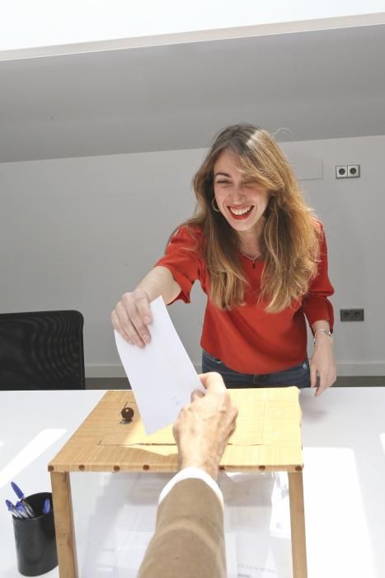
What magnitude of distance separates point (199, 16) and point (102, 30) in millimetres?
378

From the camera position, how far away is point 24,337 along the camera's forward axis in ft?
7.16

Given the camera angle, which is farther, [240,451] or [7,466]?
[7,466]

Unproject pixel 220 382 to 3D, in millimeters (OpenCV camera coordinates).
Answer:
(50, 167, 982)

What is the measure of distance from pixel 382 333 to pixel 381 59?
2014 mm

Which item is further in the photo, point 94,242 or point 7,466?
point 94,242

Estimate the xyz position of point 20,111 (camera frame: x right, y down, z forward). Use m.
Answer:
(-1.15, -1.18, 3.69)

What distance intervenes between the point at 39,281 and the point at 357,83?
2.84m

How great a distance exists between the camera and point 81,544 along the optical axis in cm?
89

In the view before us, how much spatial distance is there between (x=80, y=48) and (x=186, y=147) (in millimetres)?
1948

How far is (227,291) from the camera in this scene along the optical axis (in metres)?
1.64

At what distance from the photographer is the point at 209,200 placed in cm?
174

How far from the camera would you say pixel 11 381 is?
2.19 m

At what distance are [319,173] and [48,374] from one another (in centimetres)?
271

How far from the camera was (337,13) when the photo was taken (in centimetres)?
201

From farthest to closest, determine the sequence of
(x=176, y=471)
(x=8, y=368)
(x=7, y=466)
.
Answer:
(x=8, y=368)
(x=7, y=466)
(x=176, y=471)

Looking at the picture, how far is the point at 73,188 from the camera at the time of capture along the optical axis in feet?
14.3

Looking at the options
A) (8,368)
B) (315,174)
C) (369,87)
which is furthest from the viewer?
(315,174)

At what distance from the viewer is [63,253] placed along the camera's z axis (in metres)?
4.48

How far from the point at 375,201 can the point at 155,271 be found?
3.00 meters

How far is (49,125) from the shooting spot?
12.7ft

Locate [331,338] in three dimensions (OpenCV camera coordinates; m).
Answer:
(0.41, 0.14, 1.62)

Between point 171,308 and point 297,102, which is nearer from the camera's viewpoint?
point 297,102
